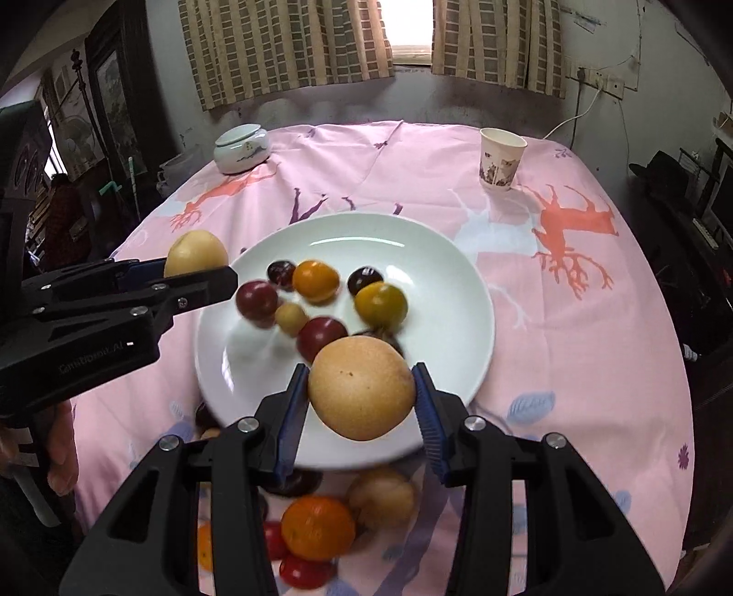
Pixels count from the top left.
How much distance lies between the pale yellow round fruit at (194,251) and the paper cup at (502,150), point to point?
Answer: 15.0 in or so.
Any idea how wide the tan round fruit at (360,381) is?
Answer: The tan round fruit at (360,381): about 1.6 in.
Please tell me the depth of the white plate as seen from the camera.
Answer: 9.0 in, roughly.
